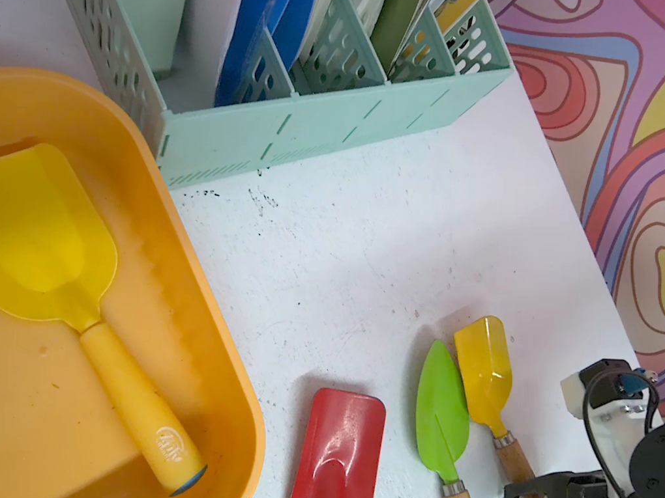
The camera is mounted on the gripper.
### Can you tell how far the spot at pixel (x=280, y=269) is from the camera?
[a] 19.3 centimetres
[b] 10.8 centimetres
[c] 34.5 centimetres
c

### Can you tell how far the spot at pixel (x=345, y=85) is from the camera?
[a] 15.0 centimetres
[b] 36.4 centimetres
[c] 23.4 centimetres
[d] 9.6 centimetres
b

### Can you tell how far the spot at pixel (x=619, y=372) is from the camera?
[a] 62.4 centimetres
[b] 8.0 centimetres
[c] 15.8 centimetres
[d] 31.4 centimetres
d

### Can you tell how far the spot at pixel (x=282, y=390) is from the camera?
[a] 54.8 centimetres
[b] 31.8 centimetres
b

